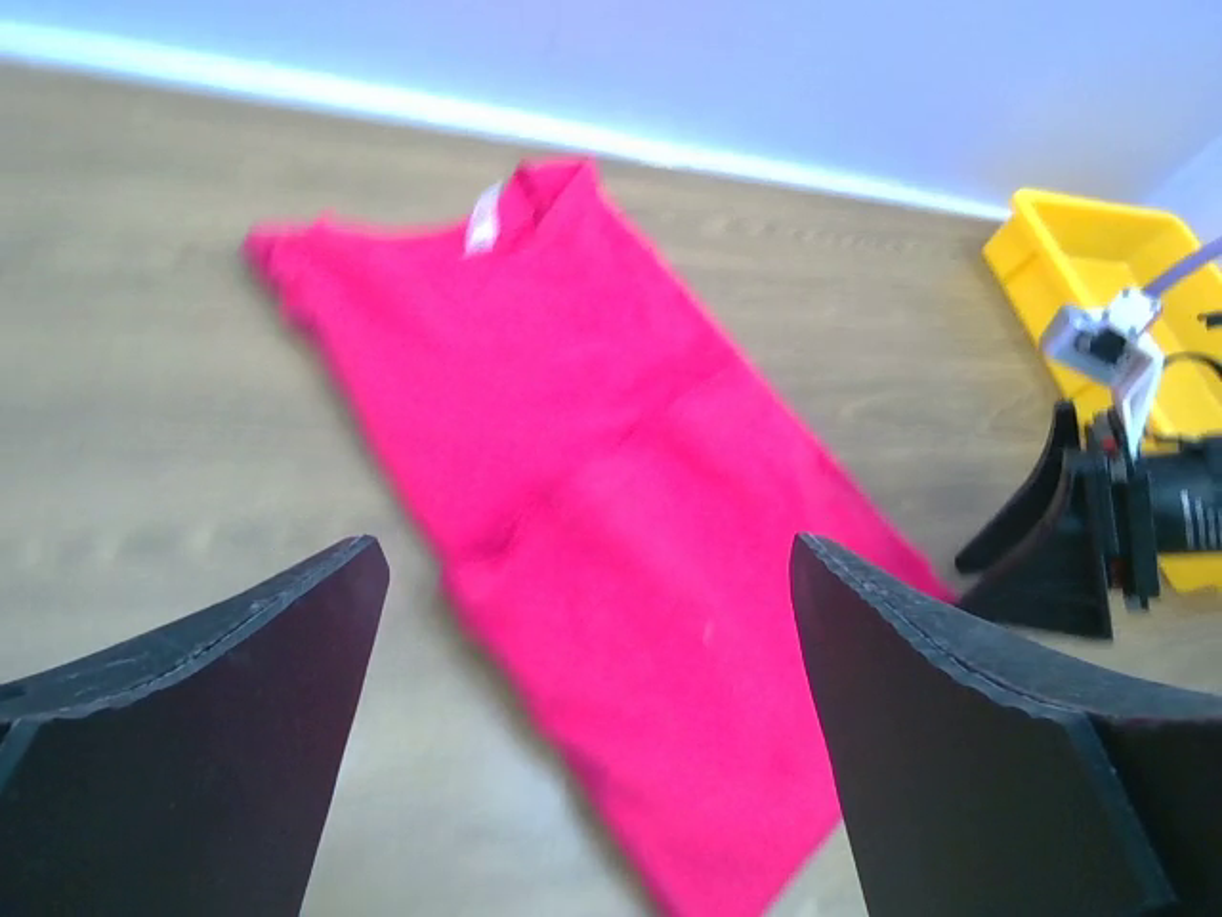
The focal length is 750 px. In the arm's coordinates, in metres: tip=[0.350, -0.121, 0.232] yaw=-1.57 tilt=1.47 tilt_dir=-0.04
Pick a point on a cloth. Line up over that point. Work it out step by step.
Cloth: at (608, 482)
Where the gripper would land: (430, 764)
Gap right in the image ≈ 0.076 m
Gap up in the image ≈ 0.150 m
Image right, in the arm's axes = (cos(yaw), sin(yaw)) = (cos(-1.57), sin(-1.57)) = (0.001, -1.000)
Image up, in the arm's axes = (-sin(yaw), cos(yaw)) = (1.000, 0.001)
Move = gap right × image right + gap up × image up = 0.076 × (0.001, -1.000) + 0.150 × (1.000, 0.001) = (0.150, -0.076) m
Goal = tip + move = (0.350, -0.121) + (0.150, -0.076) = (0.500, -0.197) m
Distance to move = √(0.150² + (-0.076)²) = 0.168 m
Already lined up (within 0.02 m)? 0.168 ≥ 0.02, so no
